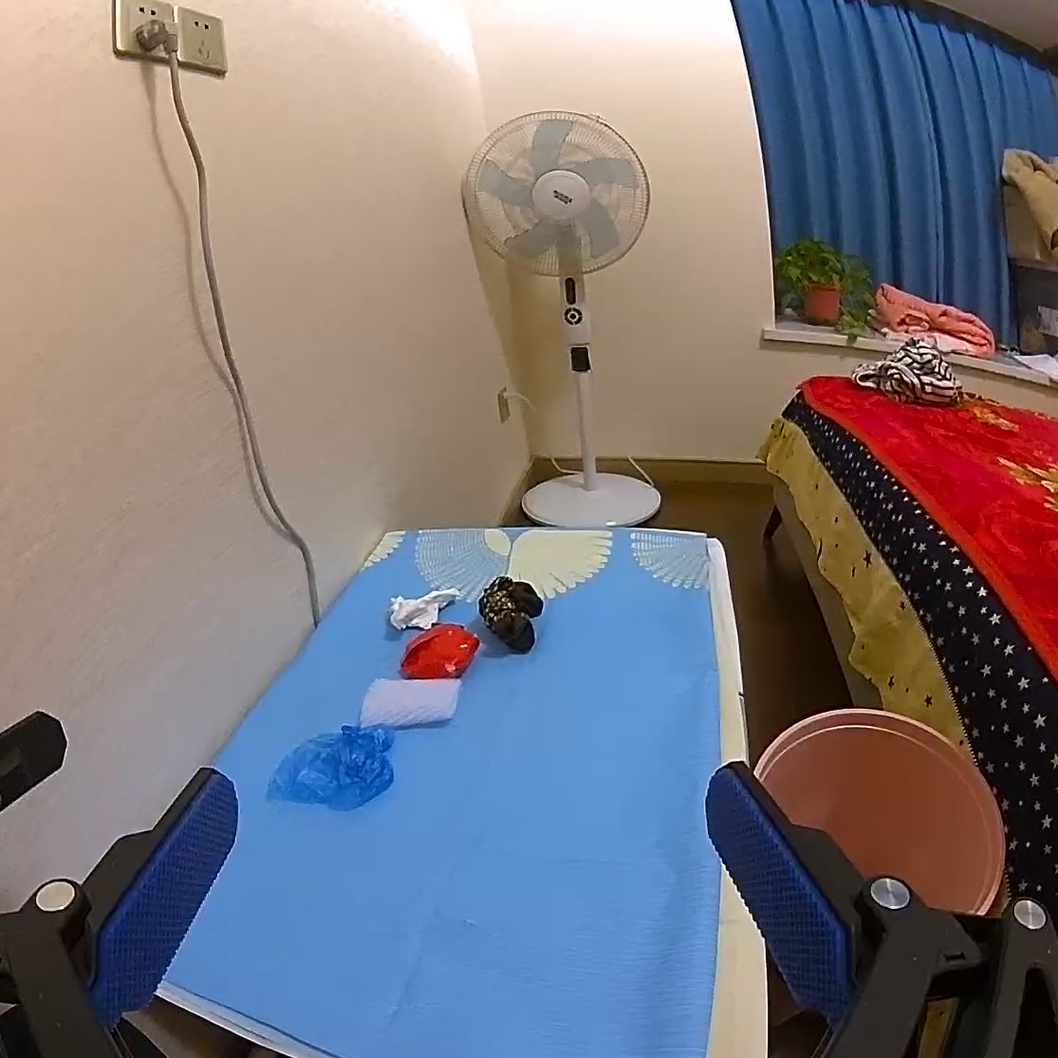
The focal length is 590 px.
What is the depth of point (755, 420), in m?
1.567
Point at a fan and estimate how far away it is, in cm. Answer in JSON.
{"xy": [556, 190], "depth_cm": 104.1}
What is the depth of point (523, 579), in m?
0.718
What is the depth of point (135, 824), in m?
0.411
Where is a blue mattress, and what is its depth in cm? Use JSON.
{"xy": [504, 931], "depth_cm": 34.1}
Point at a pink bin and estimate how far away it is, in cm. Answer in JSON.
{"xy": [899, 798], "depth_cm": 43.2}
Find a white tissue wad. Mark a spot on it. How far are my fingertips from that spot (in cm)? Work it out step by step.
Where the fingertips would meet: pixel (474, 775), depth ≈ 12.9 cm
White tissue wad: pixel (393, 704), depth ≈ 53.8 cm
Forward = object depth − fingertip depth = 53.8 − 12.9 = 40.9 cm
Right of the fingertips ≈ -7.3 cm
Down from the fingertips ≈ 4.8 cm
Straight-line distance = √(forward² + right² + down²) = √(40.9² + (-7.3)² + 4.8²) = 41.8 cm
